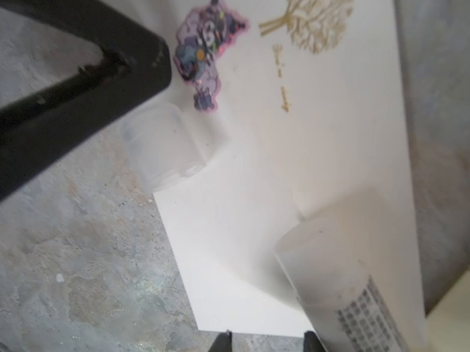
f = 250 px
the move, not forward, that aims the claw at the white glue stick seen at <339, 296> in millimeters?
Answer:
Right: 25 millimeters; up: 29 millimeters.
